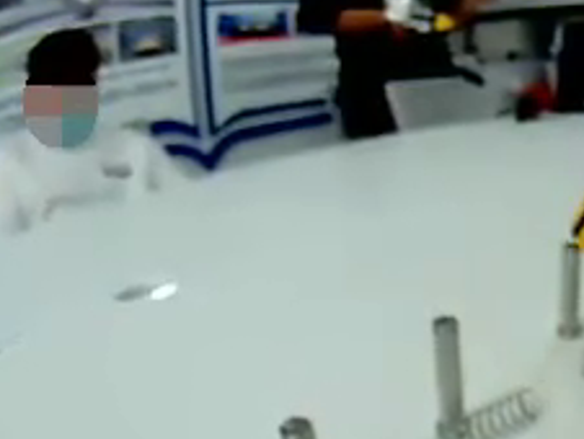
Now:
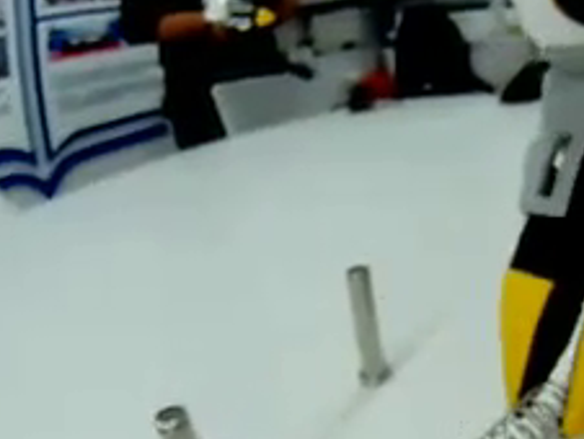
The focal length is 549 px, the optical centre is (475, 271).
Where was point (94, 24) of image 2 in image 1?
[263, 13]
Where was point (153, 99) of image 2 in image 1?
[321, 89]
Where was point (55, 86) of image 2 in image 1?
[222, 67]
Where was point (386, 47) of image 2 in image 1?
[547, 61]
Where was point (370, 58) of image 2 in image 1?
[532, 69]
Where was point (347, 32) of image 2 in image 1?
[509, 42]
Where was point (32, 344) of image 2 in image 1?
[243, 287]
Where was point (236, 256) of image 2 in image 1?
[432, 237]
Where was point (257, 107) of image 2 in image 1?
[427, 106]
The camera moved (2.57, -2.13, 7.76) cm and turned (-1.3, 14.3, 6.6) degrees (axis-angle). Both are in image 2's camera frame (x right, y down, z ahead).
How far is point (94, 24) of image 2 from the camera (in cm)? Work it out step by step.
Match in image 1: (263, 13)
Lens distortion: too large to triangulate
Depth by eye ≈ 173.4 cm
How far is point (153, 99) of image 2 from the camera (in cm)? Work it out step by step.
Match in image 1: (321, 89)
Lens distortion: too large to triangulate
Depth by eye ≈ 211.5 cm
